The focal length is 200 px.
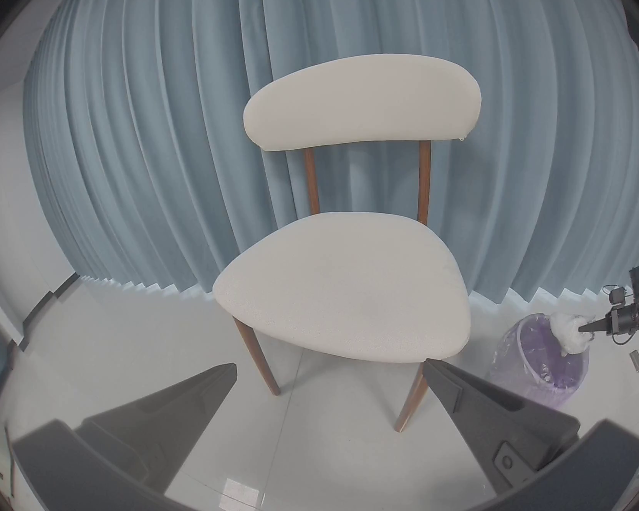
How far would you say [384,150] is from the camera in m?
0.557

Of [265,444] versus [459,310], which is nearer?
[459,310]

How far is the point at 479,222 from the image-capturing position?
493 millimetres

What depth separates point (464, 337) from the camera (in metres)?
0.186

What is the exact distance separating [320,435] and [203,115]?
3.069ft

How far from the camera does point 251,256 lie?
370mm

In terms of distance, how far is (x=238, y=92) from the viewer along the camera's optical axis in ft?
1.420

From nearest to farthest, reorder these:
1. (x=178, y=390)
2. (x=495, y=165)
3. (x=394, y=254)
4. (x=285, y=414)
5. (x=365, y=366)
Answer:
(x=178, y=390), (x=394, y=254), (x=495, y=165), (x=285, y=414), (x=365, y=366)

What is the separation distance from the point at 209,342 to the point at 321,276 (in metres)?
0.681

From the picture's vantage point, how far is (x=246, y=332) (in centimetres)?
34.8

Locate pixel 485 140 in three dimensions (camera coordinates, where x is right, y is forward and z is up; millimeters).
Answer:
(428, 380, 309)

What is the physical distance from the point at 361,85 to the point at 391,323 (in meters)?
0.394

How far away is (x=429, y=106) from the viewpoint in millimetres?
276

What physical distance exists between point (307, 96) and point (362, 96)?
0.103 m

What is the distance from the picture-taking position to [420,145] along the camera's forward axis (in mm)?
399

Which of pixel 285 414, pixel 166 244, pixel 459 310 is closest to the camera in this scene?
pixel 459 310

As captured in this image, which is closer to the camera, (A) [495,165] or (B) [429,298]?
(B) [429,298]

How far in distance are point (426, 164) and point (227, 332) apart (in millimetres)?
888

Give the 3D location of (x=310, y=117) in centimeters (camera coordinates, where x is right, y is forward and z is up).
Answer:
(-2.0, 35.4, 27.7)

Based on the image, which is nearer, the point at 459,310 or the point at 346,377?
the point at 459,310

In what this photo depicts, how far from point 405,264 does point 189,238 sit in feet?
2.619

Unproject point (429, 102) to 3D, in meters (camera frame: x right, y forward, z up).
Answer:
(0.190, 0.269, 0.272)

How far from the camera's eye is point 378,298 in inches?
10.02
